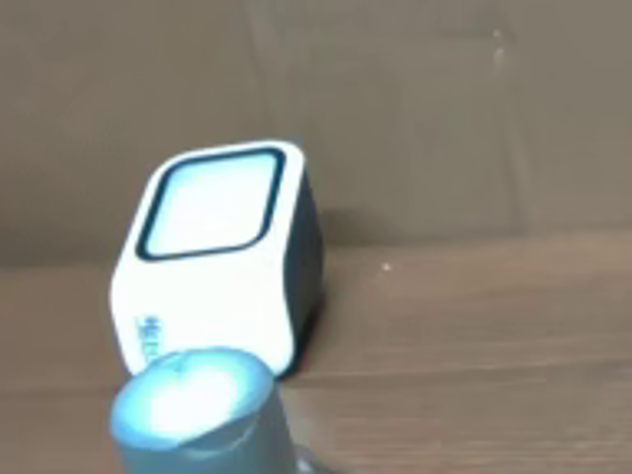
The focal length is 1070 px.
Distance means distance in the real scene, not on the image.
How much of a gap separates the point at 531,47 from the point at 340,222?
0.574ft

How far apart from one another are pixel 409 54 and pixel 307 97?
0.07m

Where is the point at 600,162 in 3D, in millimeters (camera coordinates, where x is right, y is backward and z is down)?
(168, -613, -44)

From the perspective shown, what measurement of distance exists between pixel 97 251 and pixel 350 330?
0.27 m

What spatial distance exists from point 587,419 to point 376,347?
14.2 cm

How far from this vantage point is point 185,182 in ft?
1.98

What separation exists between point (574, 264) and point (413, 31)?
164 millimetres

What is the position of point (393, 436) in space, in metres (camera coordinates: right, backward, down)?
(0.036, -0.479, 0.089)

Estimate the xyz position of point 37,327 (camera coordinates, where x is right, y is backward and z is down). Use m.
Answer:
(-0.164, -0.697, 0.056)

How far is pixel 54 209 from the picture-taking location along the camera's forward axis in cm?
78.8

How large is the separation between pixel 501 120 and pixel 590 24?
0.259ft

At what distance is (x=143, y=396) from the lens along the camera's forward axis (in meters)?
0.21

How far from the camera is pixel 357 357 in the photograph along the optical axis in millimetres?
554

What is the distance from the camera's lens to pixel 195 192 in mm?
593

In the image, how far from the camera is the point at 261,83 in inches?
26.70

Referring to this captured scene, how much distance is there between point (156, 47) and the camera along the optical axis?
69.7 centimetres

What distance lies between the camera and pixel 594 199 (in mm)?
625

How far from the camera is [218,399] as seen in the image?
21.2 cm
